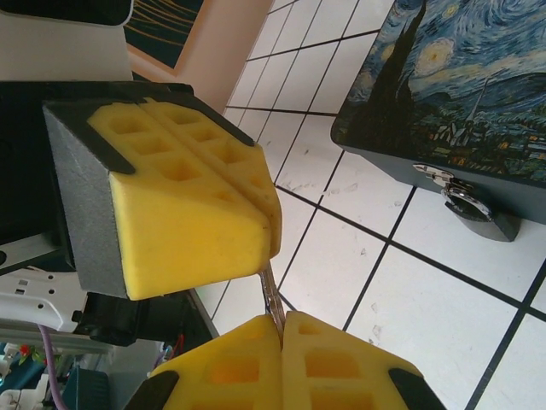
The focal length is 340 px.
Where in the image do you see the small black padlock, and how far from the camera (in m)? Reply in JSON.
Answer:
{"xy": [479, 213], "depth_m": 0.183}

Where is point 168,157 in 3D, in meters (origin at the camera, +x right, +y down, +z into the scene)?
(-0.027, -0.013, 0.087)

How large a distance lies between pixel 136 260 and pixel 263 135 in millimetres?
442

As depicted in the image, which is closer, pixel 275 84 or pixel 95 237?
pixel 95 237

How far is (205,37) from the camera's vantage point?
690mm

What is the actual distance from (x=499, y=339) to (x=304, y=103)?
13.43 inches

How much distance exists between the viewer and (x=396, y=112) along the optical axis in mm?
196

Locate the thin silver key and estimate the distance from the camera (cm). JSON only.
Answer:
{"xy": [271, 297], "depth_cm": 9.6}

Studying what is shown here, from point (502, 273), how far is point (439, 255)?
39 mm

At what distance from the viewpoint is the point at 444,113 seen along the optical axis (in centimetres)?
16.9

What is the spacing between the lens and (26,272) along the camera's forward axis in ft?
1.253

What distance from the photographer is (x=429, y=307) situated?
0.222 metres

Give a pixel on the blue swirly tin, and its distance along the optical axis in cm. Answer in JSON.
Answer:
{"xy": [452, 85], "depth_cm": 17.0}

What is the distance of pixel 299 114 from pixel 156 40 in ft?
1.324

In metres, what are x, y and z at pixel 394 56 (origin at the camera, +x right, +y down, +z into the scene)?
(0.078, -0.097, 0.213)

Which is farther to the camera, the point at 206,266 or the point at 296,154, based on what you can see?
the point at 296,154

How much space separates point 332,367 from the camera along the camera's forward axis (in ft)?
0.234

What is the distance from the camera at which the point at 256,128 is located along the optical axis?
0.534m

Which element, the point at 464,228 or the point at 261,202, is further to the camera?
the point at 464,228

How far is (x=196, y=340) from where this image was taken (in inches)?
17.71
